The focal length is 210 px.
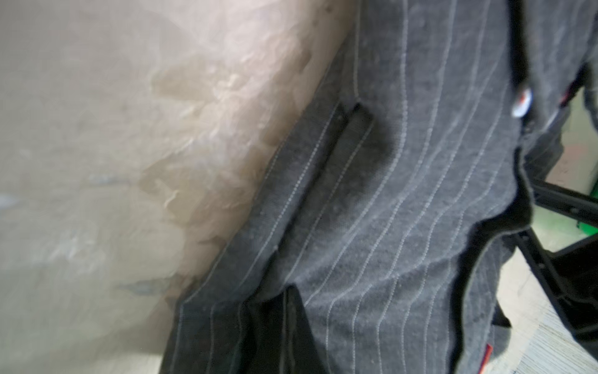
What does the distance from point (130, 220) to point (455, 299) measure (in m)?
0.162

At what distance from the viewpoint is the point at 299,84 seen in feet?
0.250

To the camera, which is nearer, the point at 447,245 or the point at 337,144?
the point at 337,144

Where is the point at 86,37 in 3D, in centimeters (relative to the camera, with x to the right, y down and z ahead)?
(-5.2, -3.5, 4.7)

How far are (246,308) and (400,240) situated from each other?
0.072m

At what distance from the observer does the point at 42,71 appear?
0.149ft

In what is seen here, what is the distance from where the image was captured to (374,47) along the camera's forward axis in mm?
66

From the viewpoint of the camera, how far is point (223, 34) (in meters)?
0.061

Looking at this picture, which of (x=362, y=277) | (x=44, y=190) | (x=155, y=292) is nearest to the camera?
(x=44, y=190)

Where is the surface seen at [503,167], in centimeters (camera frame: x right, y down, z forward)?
(8.9, -0.8, 9.7)

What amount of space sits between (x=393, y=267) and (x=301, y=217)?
0.052m

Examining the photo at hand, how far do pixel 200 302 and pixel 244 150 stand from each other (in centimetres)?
5.7

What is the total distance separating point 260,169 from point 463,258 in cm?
11.9

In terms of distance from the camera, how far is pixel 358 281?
0.099 m

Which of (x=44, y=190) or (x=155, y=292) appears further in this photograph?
(x=155, y=292)

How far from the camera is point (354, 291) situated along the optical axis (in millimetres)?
102

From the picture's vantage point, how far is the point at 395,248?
0.319 feet

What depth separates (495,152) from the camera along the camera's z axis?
91mm

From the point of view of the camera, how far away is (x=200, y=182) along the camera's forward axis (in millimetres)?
70

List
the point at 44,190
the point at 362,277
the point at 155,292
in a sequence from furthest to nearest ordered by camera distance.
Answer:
the point at 362,277 → the point at 155,292 → the point at 44,190

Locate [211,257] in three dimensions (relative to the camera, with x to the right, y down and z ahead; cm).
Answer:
(-3.4, 2.5, 7.9)

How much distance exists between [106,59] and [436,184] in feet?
0.380

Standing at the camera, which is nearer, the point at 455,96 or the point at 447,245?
the point at 455,96
